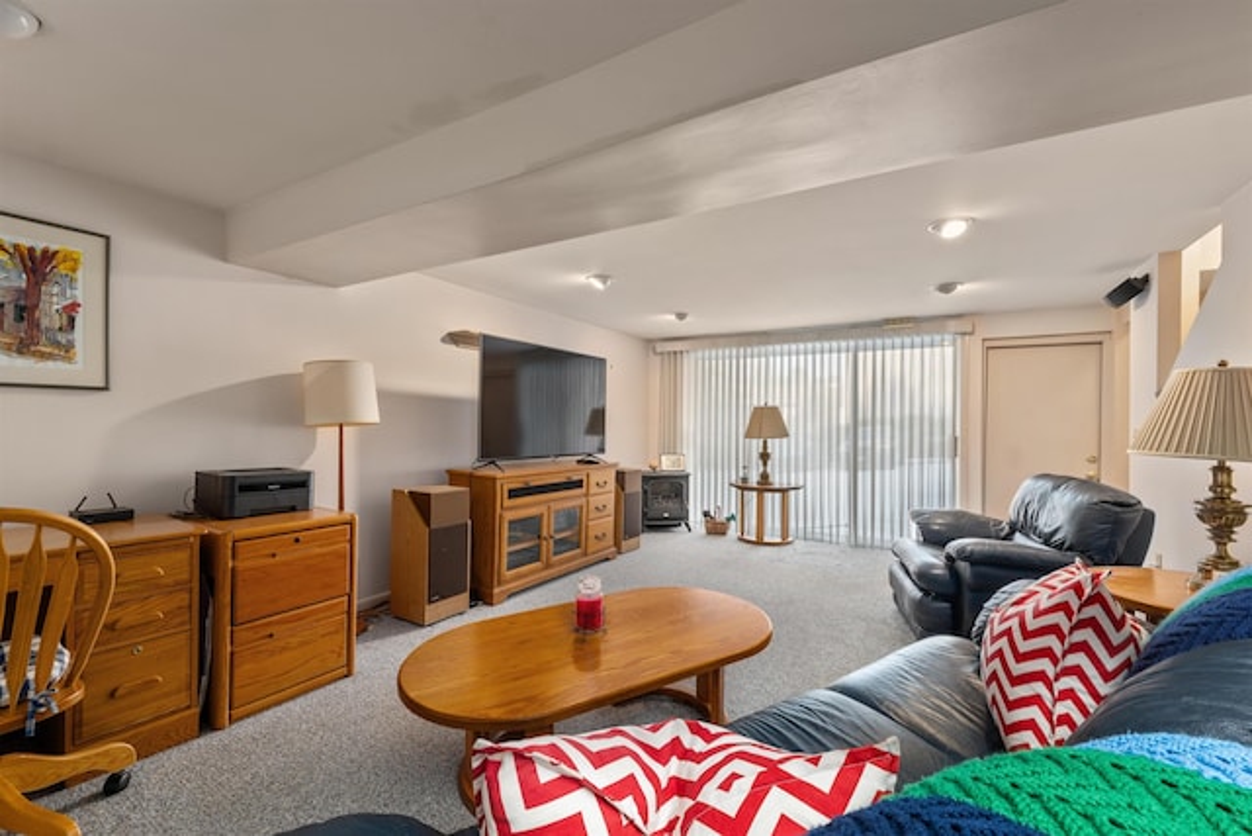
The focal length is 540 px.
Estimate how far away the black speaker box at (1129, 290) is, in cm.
347.9
